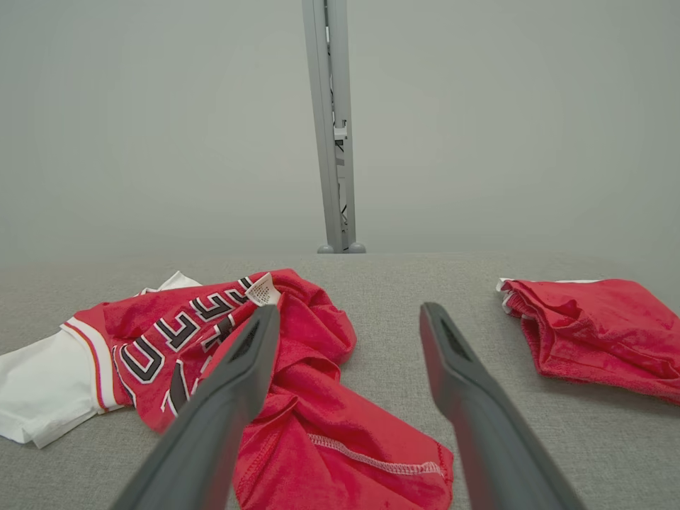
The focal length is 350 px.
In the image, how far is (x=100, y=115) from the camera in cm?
71.6

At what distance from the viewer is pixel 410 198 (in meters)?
0.756

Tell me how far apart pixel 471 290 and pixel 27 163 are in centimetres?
95.3

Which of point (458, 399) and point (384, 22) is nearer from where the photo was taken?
point (458, 399)

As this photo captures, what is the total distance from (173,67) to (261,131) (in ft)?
0.619

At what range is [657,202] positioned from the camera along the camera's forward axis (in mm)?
698

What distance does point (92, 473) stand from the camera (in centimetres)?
22.7

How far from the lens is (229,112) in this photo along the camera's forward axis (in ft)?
2.288

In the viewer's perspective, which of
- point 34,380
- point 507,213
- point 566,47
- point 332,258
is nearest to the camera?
point 34,380

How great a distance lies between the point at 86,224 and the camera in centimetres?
83.5

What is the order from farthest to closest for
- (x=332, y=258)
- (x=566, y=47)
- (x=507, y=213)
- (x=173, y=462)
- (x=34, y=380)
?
1. (x=507, y=213)
2. (x=566, y=47)
3. (x=332, y=258)
4. (x=34, y=380)
5. (x=173, y=462)

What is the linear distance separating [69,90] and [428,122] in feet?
2.297

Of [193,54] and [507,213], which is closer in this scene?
[193,54]

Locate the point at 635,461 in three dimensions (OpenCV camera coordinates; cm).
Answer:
(19.4, 13.6, 21.1)

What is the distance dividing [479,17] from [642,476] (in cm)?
66.4

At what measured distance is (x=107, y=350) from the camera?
11.49 inches

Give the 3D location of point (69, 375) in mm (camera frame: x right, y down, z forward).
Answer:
(-226, 100, 281)

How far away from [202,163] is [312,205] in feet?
0.793

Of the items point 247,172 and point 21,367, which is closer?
point 21,367

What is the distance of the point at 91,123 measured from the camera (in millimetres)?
726

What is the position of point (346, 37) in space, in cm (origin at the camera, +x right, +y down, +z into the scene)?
(1.0, -37.5, 63.2)

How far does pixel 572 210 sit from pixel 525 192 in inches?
4.38

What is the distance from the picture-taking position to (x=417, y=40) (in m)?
0.622
